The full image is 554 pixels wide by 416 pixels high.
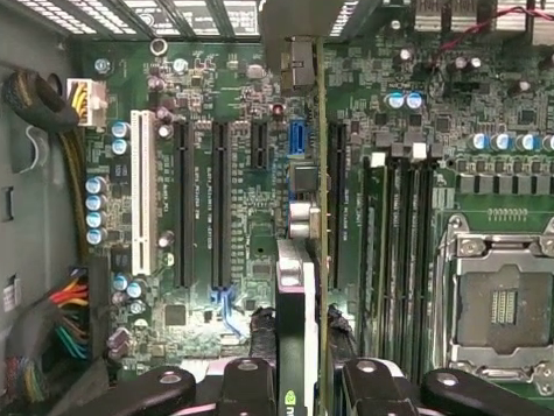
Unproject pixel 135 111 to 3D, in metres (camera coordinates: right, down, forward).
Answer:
(-0.072, -0.049, 0.231)

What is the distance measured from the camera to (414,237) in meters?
0.25

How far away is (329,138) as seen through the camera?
0.794 ft

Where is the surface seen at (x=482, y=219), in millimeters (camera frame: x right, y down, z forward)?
(112, 6, 251)

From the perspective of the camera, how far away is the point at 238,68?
0.795 ft

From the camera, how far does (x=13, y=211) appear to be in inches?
7.70

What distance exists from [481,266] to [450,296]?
0.076 feet

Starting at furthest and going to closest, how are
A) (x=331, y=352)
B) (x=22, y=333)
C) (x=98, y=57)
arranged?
(x=98, y=57)
(x=22, y=333)
(x=331, y=352)

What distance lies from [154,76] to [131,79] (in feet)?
0.04

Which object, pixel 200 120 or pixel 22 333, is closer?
pixel 22 333

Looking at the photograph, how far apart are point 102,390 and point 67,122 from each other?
13.1 cm

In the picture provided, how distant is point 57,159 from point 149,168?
0.05 m

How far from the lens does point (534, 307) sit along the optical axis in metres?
0.26

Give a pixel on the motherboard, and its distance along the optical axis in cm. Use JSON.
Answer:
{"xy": [240, 252], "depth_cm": 25.4}

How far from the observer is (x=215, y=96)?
24.4 cm

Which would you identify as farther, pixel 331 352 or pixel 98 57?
pixel 98 57

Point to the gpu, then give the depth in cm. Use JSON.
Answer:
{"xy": [295, 335], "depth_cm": 13.2}

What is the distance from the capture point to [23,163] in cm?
20.0

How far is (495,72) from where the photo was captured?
0.24 meters
